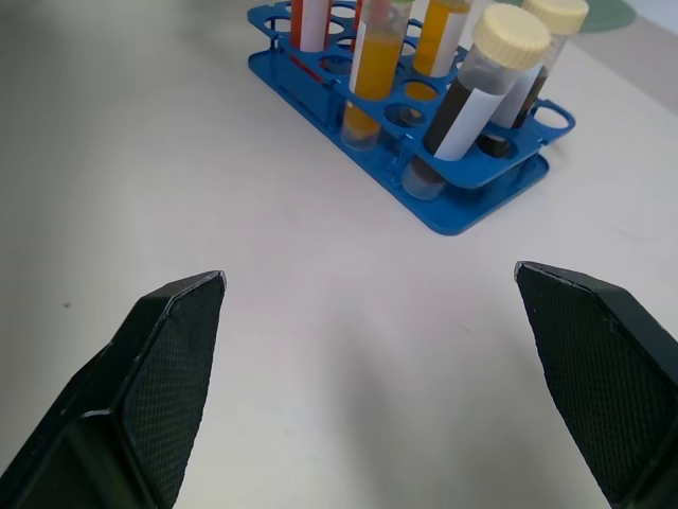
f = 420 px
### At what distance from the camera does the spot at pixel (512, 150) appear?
About 26.4 centimeters.

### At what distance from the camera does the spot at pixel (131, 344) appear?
About 6.4 centimeters.

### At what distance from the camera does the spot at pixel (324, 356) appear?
About 20.6 centimeters.

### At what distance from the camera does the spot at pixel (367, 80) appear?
About 26.5 centimeters.

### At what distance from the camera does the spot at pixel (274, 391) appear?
About 19.2 centimeters.

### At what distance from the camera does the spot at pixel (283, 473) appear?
About 17.1 centimeters.

